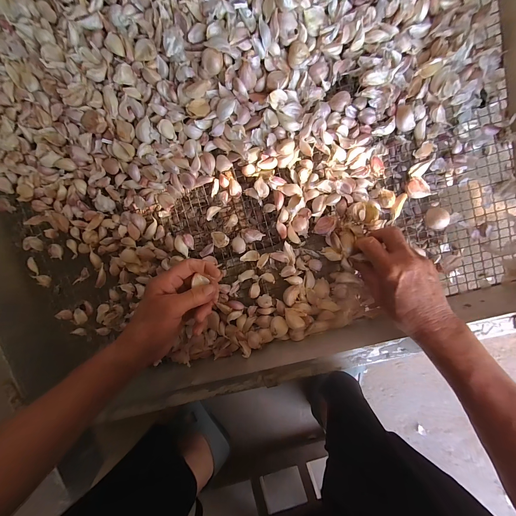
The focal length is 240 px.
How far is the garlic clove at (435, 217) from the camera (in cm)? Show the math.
Edges: (424, 218), (450, 218)
Physical size ~ 3.8 cm
Apparent size = 450 - 424 = 26 px
Depth = focal length * physical size / apparent size = 240 * 3.8 / 26 = 35.1 cm
